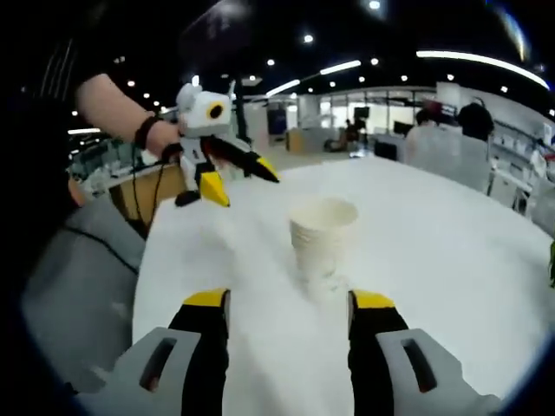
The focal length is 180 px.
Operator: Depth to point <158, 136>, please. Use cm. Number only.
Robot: 22.8
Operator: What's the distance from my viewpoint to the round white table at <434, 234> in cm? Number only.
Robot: 30.4
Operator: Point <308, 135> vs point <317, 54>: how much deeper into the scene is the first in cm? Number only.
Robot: 178.3
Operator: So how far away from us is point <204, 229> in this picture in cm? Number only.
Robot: 38.8
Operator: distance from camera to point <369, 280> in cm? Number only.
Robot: 23.2
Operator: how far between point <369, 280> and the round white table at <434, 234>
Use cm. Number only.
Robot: 21.9
